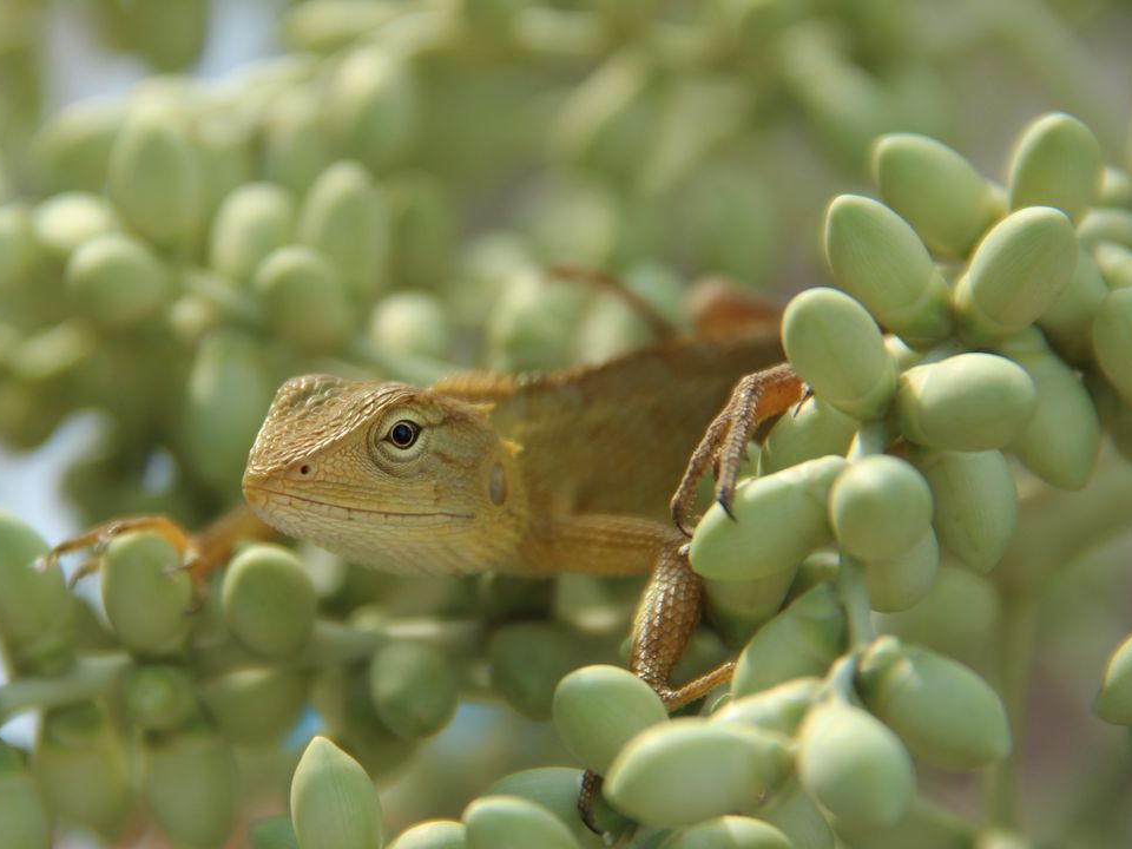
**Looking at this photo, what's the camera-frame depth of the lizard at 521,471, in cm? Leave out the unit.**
22.0

